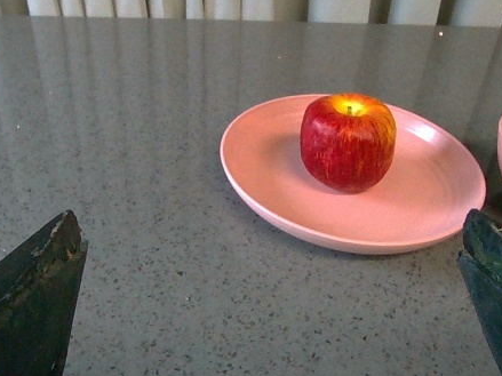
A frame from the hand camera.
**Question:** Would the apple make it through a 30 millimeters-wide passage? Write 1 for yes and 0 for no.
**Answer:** 0

